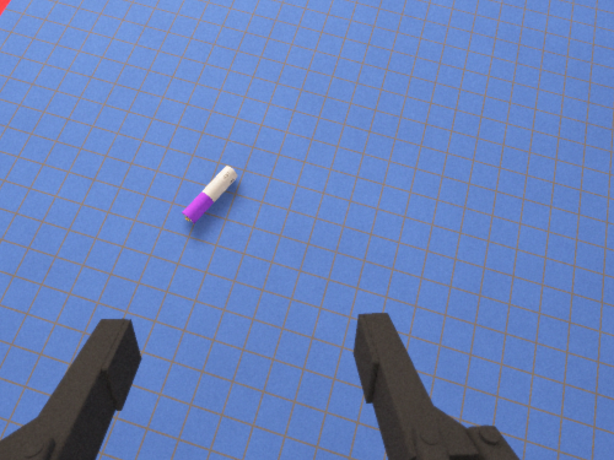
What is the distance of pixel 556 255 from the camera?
10.12 inches

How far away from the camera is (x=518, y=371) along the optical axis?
230 mm

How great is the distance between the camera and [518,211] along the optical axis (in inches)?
10.45

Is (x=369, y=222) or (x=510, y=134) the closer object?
(x=369, y=222)

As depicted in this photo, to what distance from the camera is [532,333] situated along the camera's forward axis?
0.24 metres

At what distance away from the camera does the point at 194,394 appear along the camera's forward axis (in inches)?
8.23

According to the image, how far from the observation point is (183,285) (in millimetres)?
229

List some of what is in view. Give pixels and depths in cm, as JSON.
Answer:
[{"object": "battery", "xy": [209, 194], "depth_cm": 23.9}]

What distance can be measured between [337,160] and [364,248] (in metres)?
0.07

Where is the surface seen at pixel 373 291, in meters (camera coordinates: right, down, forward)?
(0.042, 0.039, 0.238)

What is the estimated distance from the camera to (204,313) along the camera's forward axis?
224 mm

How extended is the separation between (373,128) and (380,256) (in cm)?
9.7

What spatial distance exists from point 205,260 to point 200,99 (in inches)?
4.82

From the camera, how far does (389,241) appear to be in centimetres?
25.0

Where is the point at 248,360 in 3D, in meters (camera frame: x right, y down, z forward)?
(-0.035, 0.078, 0.218)

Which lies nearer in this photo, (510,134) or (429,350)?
(429,350)

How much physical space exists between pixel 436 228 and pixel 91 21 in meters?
0.30
